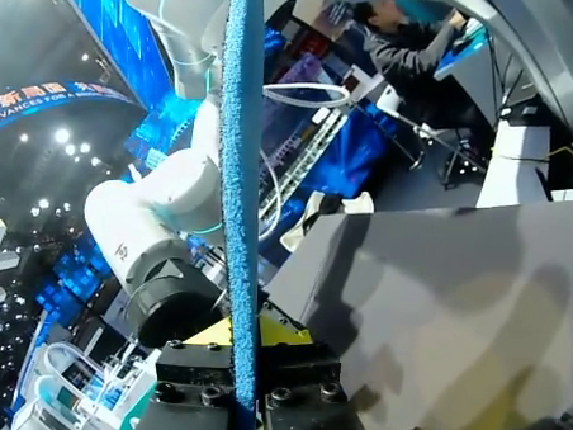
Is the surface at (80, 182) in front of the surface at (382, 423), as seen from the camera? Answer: nope
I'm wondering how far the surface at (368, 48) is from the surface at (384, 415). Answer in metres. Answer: 1.38
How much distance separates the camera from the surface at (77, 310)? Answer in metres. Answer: 4.70
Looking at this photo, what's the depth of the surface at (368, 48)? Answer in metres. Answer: 1.09
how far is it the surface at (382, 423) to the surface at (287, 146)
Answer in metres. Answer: 2.43
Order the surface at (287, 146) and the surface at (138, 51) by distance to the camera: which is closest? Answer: surface at (287, 146)
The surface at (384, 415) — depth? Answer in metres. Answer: 0.21
